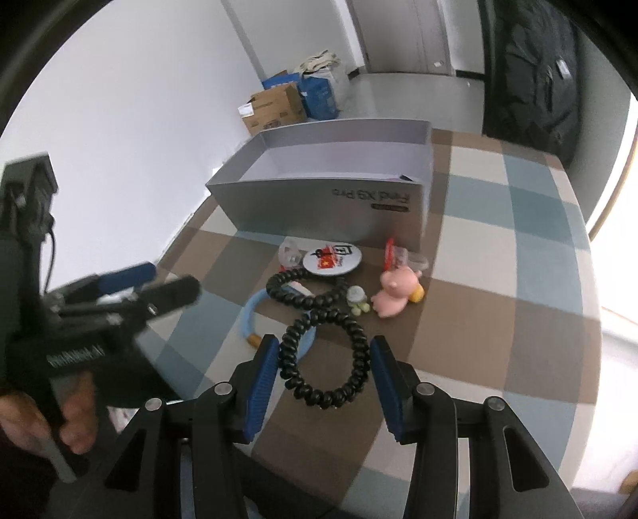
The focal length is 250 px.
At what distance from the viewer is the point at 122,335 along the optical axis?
0.08 metres

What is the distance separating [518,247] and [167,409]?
0.23m

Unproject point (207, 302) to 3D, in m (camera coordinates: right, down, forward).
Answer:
(-0.103, 0.021, 0.198)

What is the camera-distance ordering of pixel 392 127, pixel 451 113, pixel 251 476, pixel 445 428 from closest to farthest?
pixel 445 428 → pixel 251 476 → pixel 392 127 → pixel 451 113

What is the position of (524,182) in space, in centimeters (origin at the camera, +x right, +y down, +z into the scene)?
(19.8, -9.5, 17.0)

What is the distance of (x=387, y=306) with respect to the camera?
14.1cm

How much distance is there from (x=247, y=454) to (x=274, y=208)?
0.581 ft

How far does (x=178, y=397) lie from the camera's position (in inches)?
6.02

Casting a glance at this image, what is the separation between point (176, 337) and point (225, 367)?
2.61 inches

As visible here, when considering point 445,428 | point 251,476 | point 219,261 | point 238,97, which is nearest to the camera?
point 445,428

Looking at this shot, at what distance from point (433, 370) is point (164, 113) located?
1152 millimetres

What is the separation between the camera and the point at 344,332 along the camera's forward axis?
15.2 cm

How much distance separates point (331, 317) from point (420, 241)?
0.08m

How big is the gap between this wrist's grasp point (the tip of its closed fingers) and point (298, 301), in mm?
31

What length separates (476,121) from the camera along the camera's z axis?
946 mm

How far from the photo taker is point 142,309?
3.89 inches

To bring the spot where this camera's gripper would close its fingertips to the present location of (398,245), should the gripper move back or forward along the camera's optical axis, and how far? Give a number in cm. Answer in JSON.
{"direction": "forward", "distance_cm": 3.7}

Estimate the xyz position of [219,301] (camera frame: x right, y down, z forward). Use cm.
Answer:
(-8.9, 2.0, 19.4)

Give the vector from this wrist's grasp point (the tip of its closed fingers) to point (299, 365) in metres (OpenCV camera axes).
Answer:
(-0.017, 0.018, 0.018)

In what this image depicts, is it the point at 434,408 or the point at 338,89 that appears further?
the point at 338,89

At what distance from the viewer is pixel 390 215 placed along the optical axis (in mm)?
145

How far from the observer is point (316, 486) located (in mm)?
101

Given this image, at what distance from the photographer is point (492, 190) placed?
17.7 cm

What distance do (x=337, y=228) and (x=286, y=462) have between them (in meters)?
0.16

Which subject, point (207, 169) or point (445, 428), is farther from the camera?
point (207, 169)

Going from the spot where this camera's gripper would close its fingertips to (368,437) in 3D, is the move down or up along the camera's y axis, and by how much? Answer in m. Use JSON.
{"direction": "down", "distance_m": 0.050}

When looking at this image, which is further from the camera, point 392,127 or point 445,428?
point 392,127
